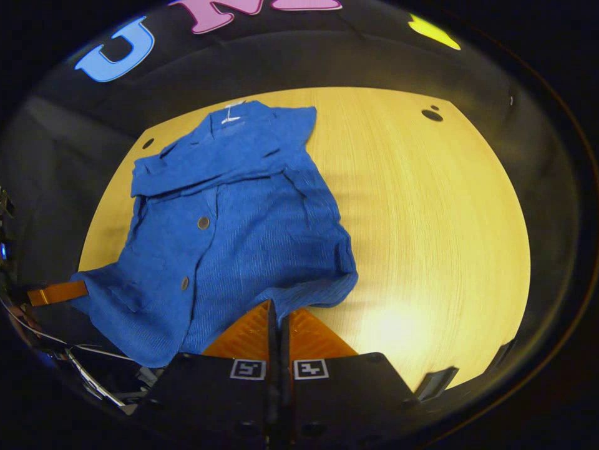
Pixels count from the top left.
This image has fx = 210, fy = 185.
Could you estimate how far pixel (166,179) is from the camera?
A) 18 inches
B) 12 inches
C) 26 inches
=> B
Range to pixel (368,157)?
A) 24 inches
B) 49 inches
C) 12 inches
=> C
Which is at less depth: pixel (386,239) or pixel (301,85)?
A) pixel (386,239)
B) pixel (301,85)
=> A
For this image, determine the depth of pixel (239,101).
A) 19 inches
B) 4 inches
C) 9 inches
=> A
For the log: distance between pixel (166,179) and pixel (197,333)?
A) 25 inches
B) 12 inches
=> B
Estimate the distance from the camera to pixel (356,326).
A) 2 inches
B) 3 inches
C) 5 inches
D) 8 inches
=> D
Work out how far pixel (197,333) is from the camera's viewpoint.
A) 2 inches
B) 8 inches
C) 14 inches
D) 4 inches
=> B
